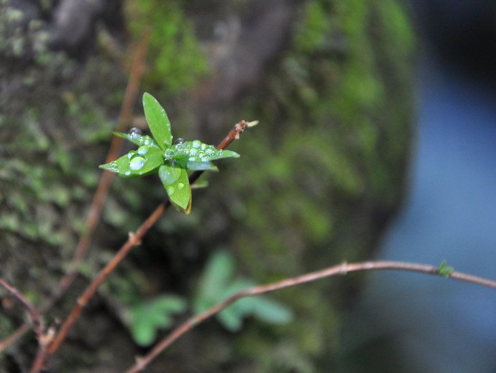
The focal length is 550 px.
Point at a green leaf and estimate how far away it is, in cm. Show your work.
Pixel: (137, 162)
Edge pixels: (101, 168), (162, 155)
Apparent size = sqrt((162 - 101)**2 + (168 - 155)**2) = 62 px
True size ~ 1.7 cm
Distance = focal length * true size / apparent size = 550 * 1.7 / 62 = 15.1 cm
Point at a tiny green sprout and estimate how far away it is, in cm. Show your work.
Pixel: (166, 155)
Edge pixels: (115, 133), (216, 169)
Apparent size = sqrt((216 - 115)**2 + (169 - 133)**2) = 107 px
True size ~ 3.0 cm
Distance = focal length * true size / apparent size = 550 * 3.0 / 107 = 15.4 cm
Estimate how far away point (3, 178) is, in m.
0.225
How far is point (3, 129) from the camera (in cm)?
22.7
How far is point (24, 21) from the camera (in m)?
0.217
